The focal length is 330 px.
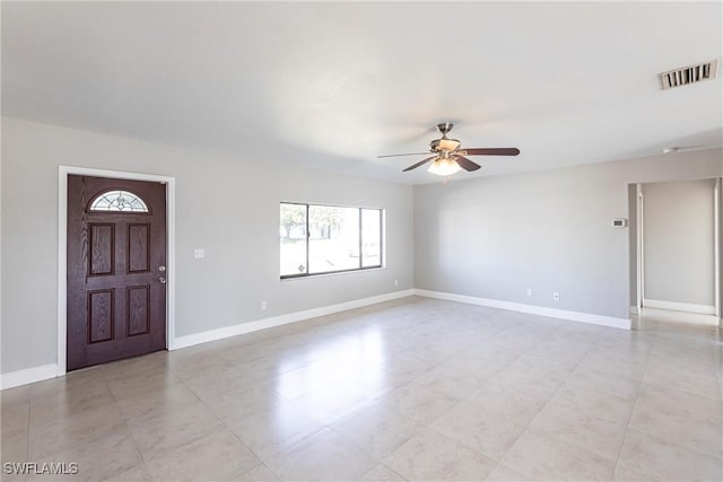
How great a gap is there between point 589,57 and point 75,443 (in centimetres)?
441

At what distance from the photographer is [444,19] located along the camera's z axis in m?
1.78

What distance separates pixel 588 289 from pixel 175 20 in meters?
6.33

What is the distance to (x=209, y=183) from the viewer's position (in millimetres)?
4531

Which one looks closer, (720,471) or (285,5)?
(285,5)

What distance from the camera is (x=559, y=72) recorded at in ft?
7.69

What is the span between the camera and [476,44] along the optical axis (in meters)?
2.01

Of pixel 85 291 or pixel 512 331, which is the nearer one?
pixel 85 291

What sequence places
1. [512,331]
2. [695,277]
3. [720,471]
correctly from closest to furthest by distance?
1. [720,471]
2. [512,331]
3. [695,277]

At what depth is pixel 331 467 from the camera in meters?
2.06

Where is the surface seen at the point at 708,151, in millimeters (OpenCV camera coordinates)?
(4712, -1210, 4438)

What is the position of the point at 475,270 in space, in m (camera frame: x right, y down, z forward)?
(2.34, 0.61, 6.75)

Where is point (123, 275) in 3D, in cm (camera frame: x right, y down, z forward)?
(-284, 42, 390)

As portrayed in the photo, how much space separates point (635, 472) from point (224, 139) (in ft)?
15.4

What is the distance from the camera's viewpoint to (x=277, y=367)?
3.63 meters

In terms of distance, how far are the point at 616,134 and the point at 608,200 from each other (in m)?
1.82

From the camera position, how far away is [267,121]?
11.0 ft

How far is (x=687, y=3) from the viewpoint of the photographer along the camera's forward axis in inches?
65.6

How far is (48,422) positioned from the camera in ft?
8.48

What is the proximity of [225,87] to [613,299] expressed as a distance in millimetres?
6085

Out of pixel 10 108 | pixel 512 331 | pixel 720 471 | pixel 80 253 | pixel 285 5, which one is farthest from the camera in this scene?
pixel 512 331

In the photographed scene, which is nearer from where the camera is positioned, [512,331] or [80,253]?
[80,253]

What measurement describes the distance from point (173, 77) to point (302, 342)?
3355 mm
